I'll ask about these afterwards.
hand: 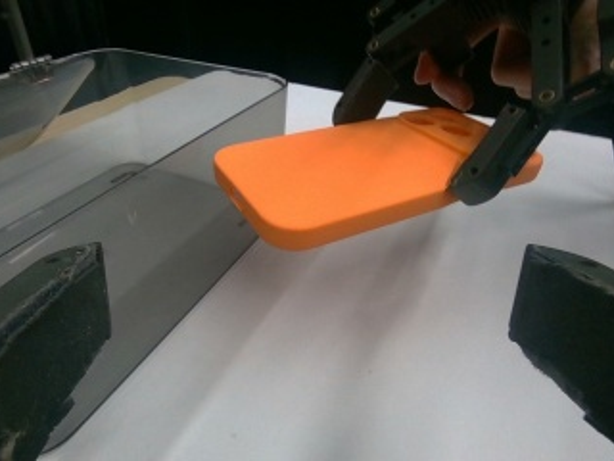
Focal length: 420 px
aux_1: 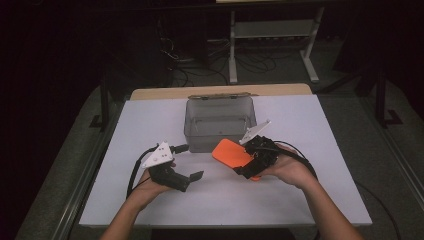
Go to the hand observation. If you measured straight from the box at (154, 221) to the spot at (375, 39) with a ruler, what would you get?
148 millimeters.
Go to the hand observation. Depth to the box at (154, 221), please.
180 millimeters.
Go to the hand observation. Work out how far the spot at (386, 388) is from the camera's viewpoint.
206 millimeters.
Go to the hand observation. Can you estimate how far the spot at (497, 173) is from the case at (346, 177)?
61 millimeters.
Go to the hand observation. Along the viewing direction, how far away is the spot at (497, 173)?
175 millimeters.
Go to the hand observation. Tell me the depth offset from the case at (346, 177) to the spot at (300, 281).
80 millimeters.
